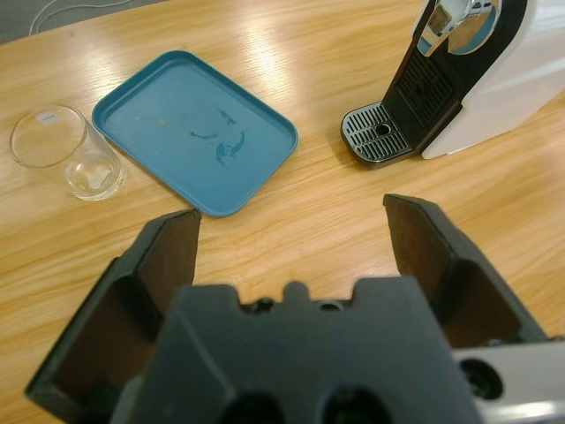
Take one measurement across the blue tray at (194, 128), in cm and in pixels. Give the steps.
True span ≈ 17.2 cm
Opposite edges: (156, 176), (232, 80)
Apparent span = √((232 - 156)² + (176 - 80)²) = 122 px
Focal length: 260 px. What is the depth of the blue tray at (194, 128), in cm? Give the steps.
Depth = focal length × true span / apparent span = 260 × 17.2 / 122 = 36.7 cm
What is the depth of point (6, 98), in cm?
34.4
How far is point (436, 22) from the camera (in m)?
0.214
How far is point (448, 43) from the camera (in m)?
0.231
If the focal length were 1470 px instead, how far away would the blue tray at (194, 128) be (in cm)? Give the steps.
Depth = focal length × true span / apparent span = 1470 × 17.2 / 122 = 207.2 cm
